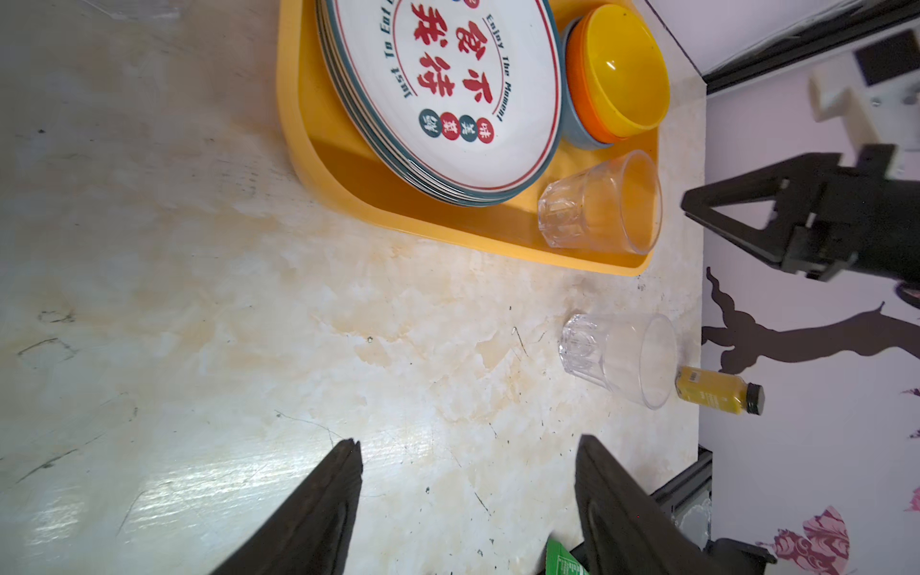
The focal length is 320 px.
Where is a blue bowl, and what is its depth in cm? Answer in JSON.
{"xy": [573, 130], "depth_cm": 31.1}
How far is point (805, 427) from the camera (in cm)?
56.1
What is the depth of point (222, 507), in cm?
17.5
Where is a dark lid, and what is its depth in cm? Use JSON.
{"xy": [755, 390], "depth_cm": 47.6}
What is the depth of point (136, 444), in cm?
15.5
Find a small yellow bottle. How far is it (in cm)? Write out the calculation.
Pixel: (717, 390)
Edges: (716, 408), (724, 374)
Span in the image = √((724 − 716)² + (408 − 374)²) = 35 px
Physical span ≈ 5.2 cm
Depth = focal length × physical span / span in the image = 320 × 5.2 / 35 = 47.5 cm
